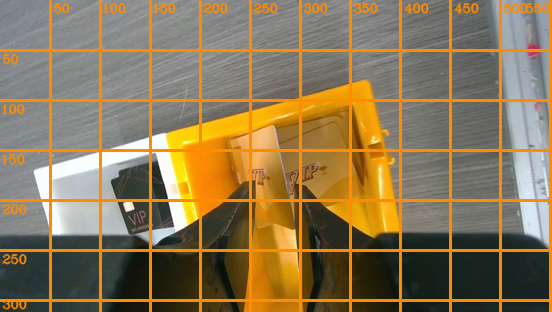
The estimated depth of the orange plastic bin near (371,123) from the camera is 5.4 in.
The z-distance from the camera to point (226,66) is 9.4 in.
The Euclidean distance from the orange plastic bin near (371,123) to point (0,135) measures 16.5 in.
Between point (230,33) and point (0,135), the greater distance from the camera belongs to point (0,135).
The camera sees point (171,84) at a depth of 10.1 in.
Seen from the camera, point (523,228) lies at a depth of 7.5 in.
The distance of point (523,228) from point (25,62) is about 19.0 in.
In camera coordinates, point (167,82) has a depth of 10.1 in.
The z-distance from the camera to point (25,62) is 12.0 in.
